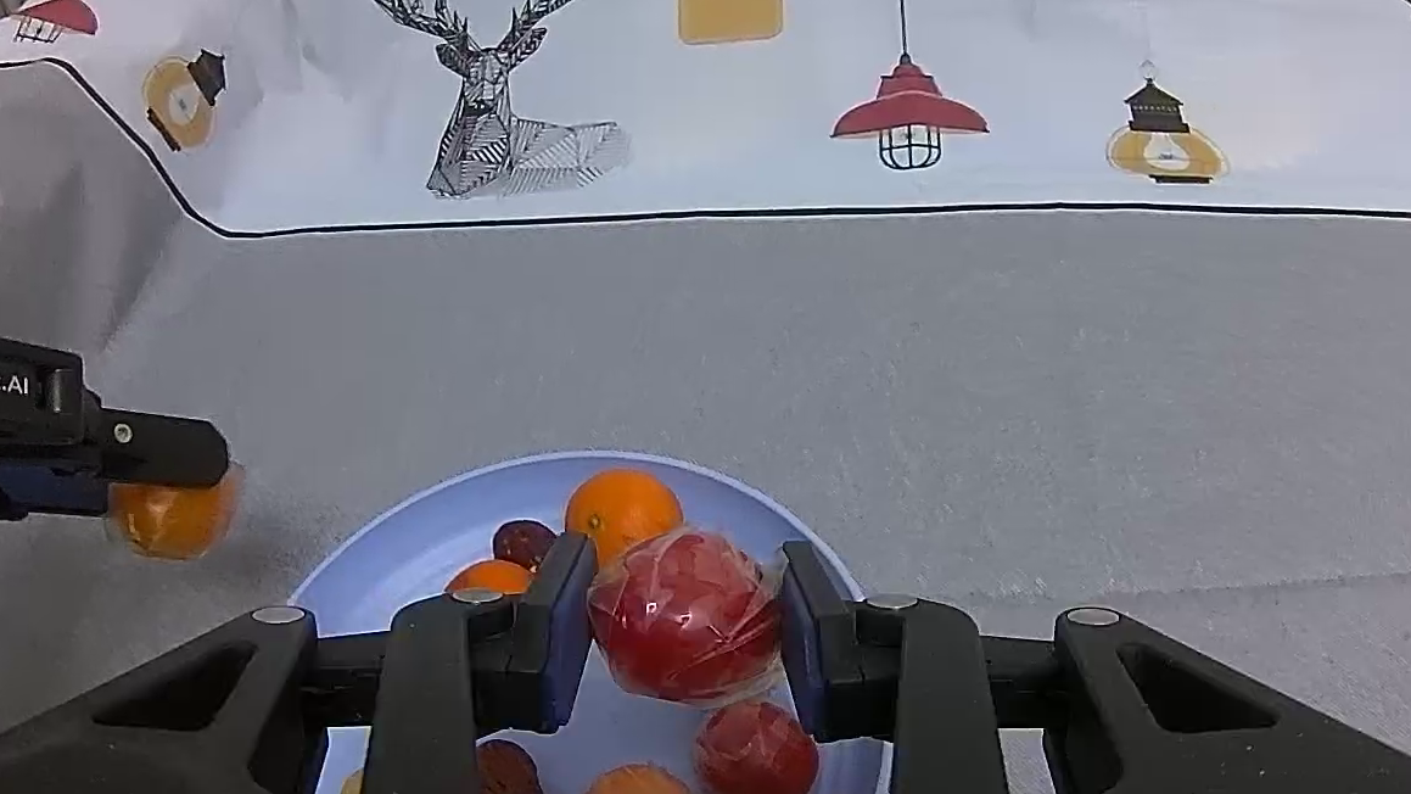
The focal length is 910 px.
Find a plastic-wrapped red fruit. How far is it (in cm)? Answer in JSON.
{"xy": [684, 621], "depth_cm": 12.5}
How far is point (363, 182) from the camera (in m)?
0.538
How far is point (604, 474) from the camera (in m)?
0.299
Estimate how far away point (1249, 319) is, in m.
0.332
